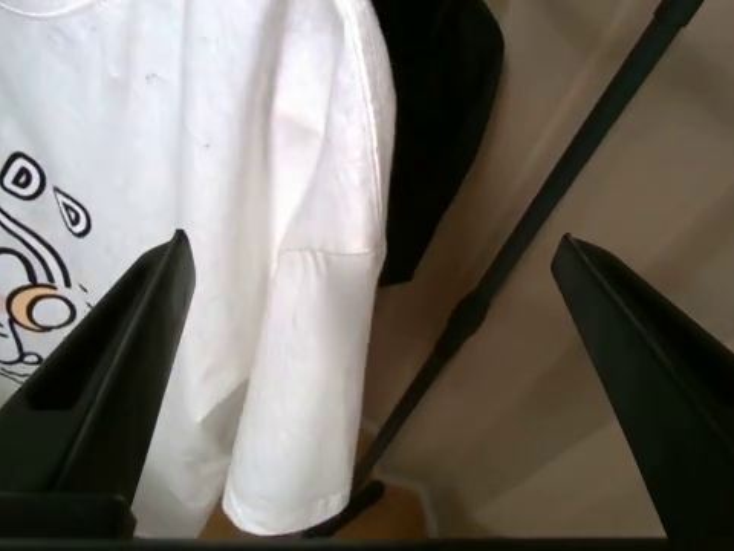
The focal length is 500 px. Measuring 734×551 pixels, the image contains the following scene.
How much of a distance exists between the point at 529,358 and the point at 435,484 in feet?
1.590

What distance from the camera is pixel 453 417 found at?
40.23 inches

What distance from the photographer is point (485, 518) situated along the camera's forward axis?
1.038 m

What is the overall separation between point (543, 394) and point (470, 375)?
14.7 centimetres

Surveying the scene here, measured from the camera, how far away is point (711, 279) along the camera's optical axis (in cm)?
55.4

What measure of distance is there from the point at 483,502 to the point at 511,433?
0.698ft

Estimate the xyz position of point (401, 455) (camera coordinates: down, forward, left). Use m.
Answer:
(0.436, 1.190, -0.084)

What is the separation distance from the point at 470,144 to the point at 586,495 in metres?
0.612

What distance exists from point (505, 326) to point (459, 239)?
0.549ft

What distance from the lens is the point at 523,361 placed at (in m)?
0.851

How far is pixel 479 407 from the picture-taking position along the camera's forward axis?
3.154ft

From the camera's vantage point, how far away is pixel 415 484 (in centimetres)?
120.1

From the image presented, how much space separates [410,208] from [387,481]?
2.592 feet

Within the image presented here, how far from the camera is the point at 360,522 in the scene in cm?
111.4

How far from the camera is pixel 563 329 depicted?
0.766m

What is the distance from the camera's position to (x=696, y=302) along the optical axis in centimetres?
57.3

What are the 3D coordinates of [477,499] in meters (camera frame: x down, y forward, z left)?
(0.476, 1.047, -0.235)

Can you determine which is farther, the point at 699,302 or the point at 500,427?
the point at 500,427

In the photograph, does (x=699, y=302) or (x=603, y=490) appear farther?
(x=603, y=490)

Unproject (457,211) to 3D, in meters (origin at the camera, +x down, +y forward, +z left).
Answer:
(-0.106, 0.831, -0.152)
